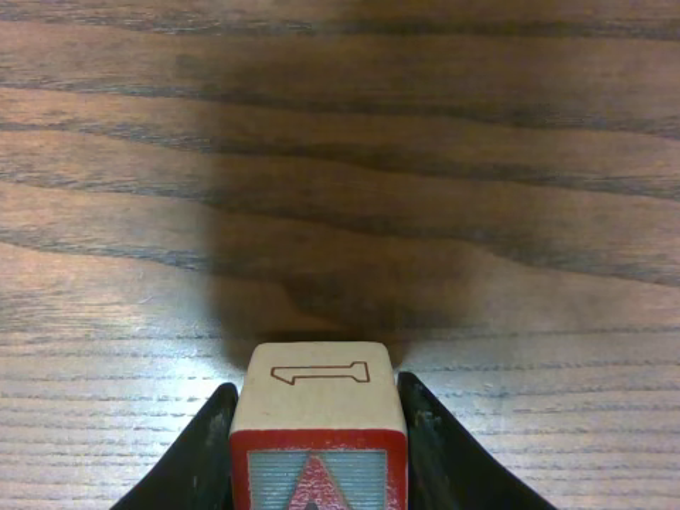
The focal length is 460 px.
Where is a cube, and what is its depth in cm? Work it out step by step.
Location: (319, 425)
Opposite edges: (233, 425), (404, 425)
Apparent span = 404 - 233 = 171 px
True span ≈ 2.9 cm
Distance = focal length × true span / apparent span = 460 × 2.9 / 171 = 7.8 cm
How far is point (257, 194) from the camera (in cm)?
9.9
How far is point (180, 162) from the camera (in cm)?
9.8
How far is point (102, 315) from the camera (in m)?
0.107
